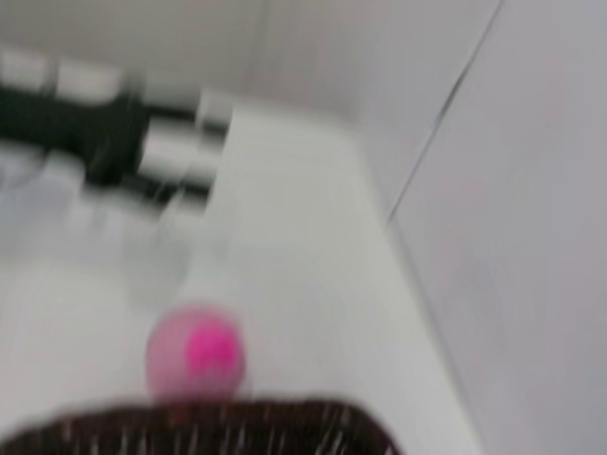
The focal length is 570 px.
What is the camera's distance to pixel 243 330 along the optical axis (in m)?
0.460

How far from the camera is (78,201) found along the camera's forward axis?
0.523 metres
